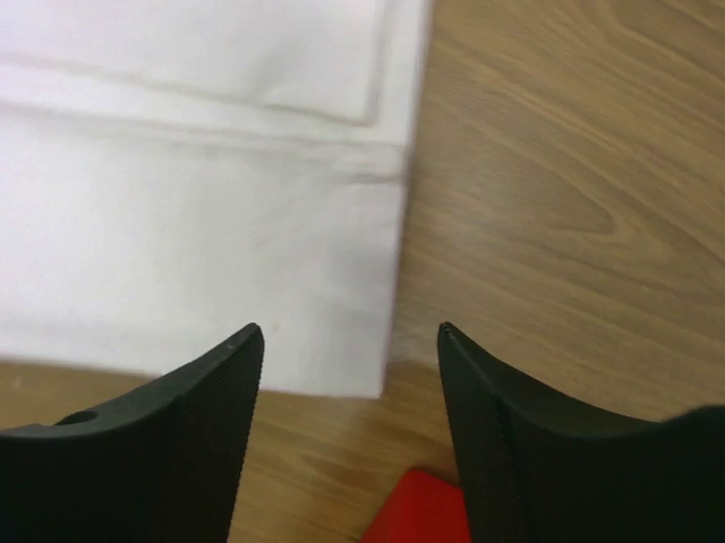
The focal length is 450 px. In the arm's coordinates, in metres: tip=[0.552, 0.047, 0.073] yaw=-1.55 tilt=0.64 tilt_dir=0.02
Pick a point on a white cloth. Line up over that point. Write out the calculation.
White cloth: at (202, 153)
Going straight down, the gripper lands at: (351, 292)
Error right in the image ≈ -0.059 m
Error up in the image ≈ 0.061 m
Image right, in the arm's axes = (cos(yaw), sin(yaw)) = (cos(-1.55), sin(-1.55)) = (0.021, -1.000)
Image up, in the arm's axes = (-sin(yaw), cos(yaw)) = (1.000, 0.021)
Move = error right × image right + error up × image up = -0.059 × (0.021, -1.000) + 0.061 × (1.000, 0.021) = (0.060, 0.060) m
Goal = tip + move = (0.552, 0.047) + (0.060, 0.060) = (0.612, 0.107) m
Distance to move = √(0.060² + 0.060²) = 0.085 m
Lined up before the move (within 0.02 m)? 0.085 ≥ 0.02, so no
